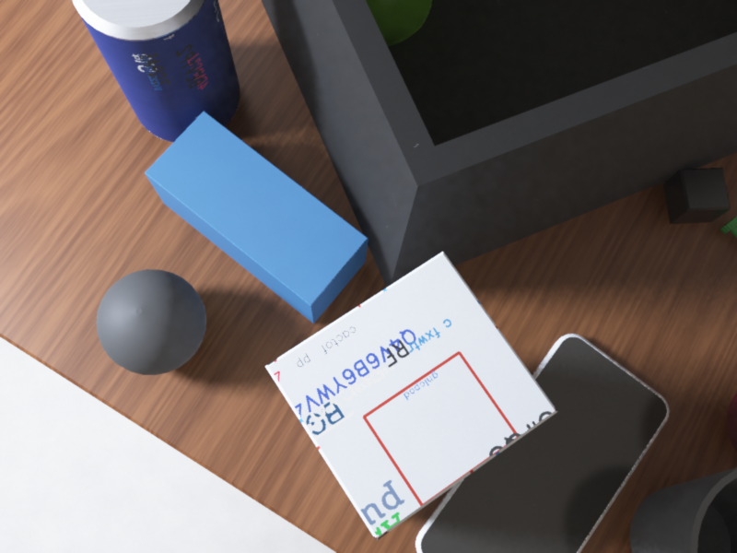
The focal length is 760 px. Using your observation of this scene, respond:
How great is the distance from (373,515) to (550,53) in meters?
0.357

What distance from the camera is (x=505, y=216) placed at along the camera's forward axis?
0.384m

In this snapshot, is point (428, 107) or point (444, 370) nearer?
point (444, 370)

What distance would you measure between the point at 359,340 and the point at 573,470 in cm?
22.9

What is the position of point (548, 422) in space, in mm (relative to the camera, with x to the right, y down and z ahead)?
(100, 81, 422)

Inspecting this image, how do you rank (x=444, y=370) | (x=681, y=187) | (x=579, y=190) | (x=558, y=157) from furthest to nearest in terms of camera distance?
(x=681, y=187) > (x=579, y=190) > (x=558, y=157) > (x=444, y=370)

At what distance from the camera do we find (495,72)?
0.482m

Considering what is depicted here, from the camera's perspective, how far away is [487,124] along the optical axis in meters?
0.473

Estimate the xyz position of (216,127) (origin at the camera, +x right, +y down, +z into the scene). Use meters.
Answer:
(-0.083, -0.082, 0.416)

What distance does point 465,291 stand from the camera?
243mm

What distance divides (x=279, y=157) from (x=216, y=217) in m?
0.079

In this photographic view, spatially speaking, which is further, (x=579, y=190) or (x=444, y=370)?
(x=579, y=190)

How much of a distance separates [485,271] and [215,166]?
0.550ft

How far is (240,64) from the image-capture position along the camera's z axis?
1.575ft

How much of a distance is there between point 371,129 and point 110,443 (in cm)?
106.2

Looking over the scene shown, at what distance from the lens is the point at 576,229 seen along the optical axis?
1.512 ft

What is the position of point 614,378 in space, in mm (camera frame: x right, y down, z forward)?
(140, 58, 430)

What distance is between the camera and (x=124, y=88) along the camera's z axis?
41.0 centimetres

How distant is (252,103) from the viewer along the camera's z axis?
473 millimetres

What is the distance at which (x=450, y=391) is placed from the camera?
23.5 cm

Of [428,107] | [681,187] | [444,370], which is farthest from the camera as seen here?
[428,107]

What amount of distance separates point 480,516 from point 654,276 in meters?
0.177

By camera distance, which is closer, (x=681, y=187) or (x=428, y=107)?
(x=681, y=187)
